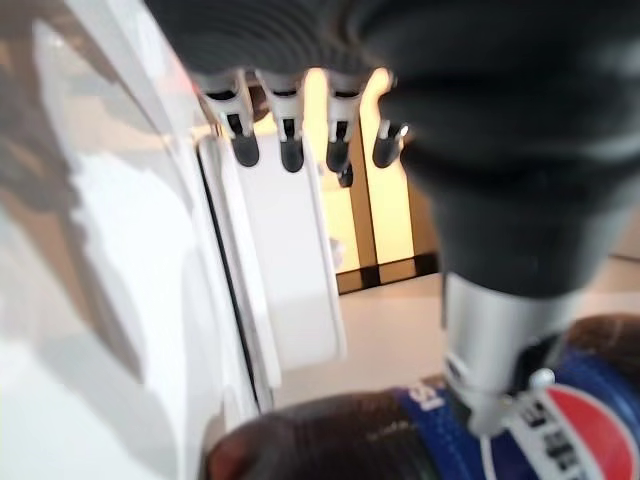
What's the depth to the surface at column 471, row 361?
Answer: The surface at column 471, row 361 sits about 0.076 m away.
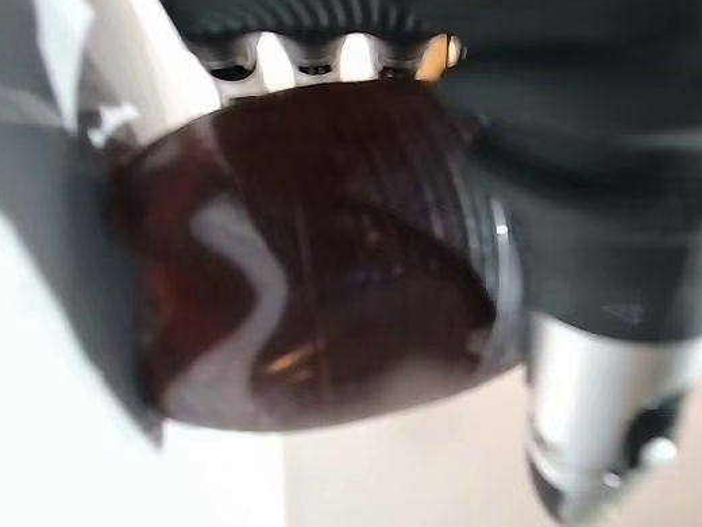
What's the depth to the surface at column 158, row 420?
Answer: The surface at column 158, row 420 sits about 0.108 m away.
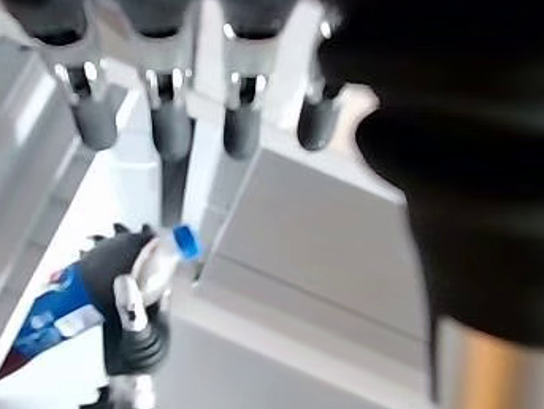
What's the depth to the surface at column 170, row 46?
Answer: The surface at column 170, row 46 sits about 0.142 m away.
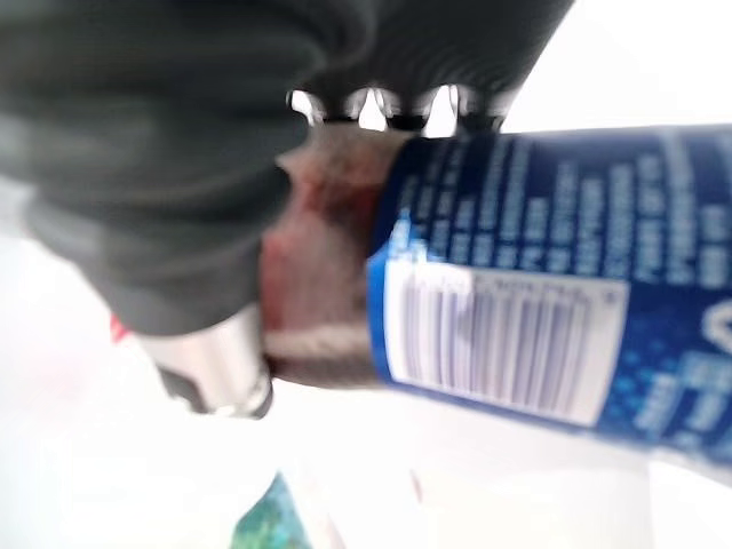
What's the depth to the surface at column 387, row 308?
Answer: The surface at column 387, row 308 sits about 0.075 m away.
